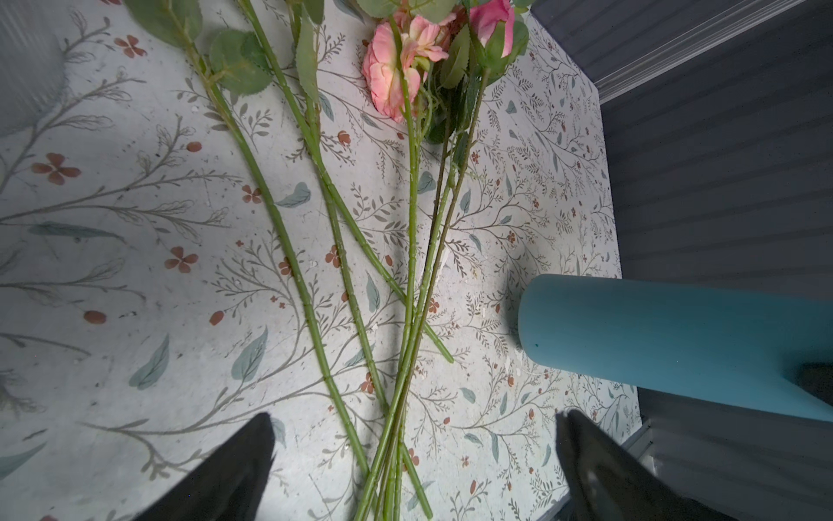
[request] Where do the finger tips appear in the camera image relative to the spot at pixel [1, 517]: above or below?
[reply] above
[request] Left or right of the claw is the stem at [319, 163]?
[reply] left
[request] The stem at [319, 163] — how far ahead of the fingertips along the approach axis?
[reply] 0.159 metres
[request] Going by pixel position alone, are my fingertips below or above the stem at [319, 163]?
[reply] below
